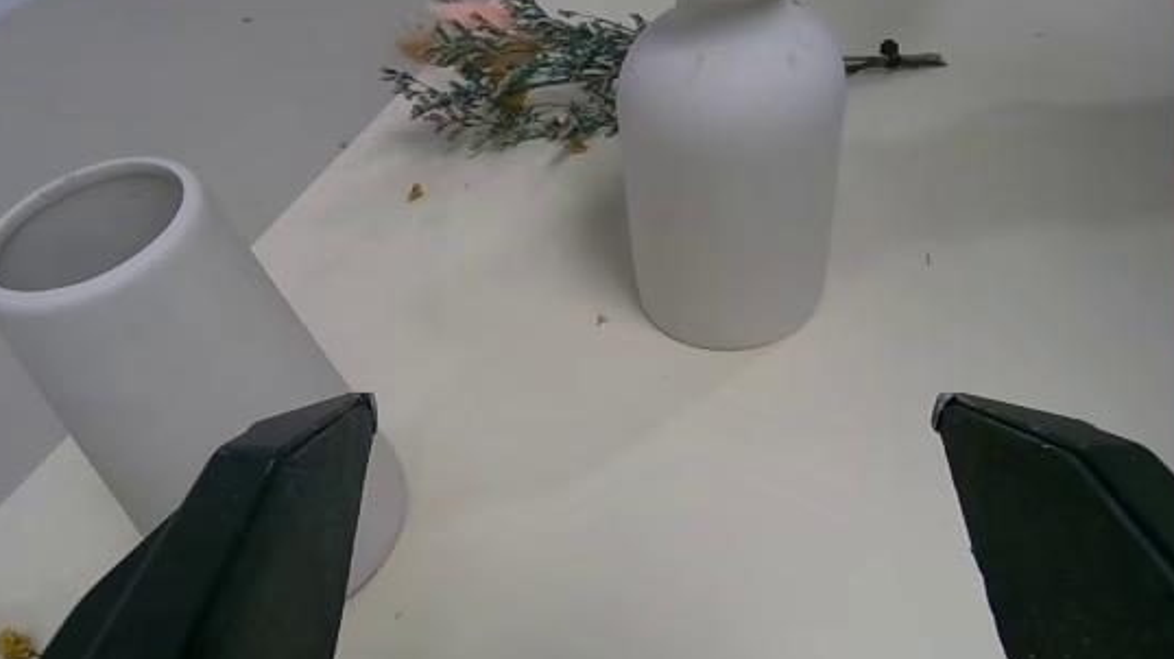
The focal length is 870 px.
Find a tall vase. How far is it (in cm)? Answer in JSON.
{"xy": [732, 84], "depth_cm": 25.0}
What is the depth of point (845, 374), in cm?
30.4
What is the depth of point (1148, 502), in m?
0.070
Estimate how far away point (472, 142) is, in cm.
43.0
